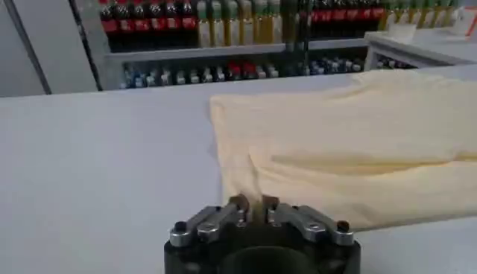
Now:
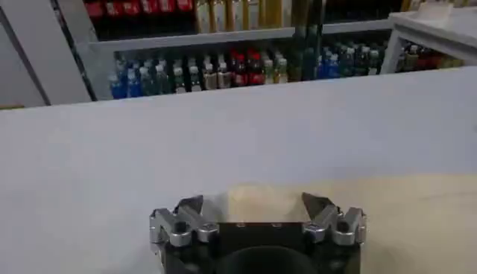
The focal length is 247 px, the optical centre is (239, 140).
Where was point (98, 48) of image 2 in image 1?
[112, 59]
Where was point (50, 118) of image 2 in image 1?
[89, 99]
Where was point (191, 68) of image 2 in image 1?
[193, 78]
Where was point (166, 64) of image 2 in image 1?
[170, 74]
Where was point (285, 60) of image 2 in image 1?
[276, 72]
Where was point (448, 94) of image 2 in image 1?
[392, 86]
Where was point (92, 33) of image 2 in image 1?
[106, 47]
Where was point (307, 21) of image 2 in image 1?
[295, 38]
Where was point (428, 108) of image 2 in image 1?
[375, 94]
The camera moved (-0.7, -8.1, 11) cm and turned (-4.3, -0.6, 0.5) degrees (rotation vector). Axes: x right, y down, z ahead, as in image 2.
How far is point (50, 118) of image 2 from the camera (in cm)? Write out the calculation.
Same point in image 1: (89, 99)
Lens distortion: small
Without the rotation = (89, 99) rotated by (4.3, 0.6, -0.5) degrees = (90, 81)
Disparity in x = 90 - 50 = 40 px
Pixels from centre = 90 - 239 = -149 px
Depth = (focal length × move right - pixels from centre × move ahead) / disparity = (247 × (-0.7) - (-149) × 11) / 40 = (-172.9 - (-1639)) / 40 = 1466.1 / 40 = 36.7 cm
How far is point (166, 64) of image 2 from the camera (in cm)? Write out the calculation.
Same point in image 1: (170, 74)
Lens distortion: small
Without the rotation = (170, 74) rotated by (4.3, 0.6, -0.5) degrees = (171, 55)
Disparity in y = 55 - 64 = -9 px, too small to triangulate
Depth ≈ 118.2 cm
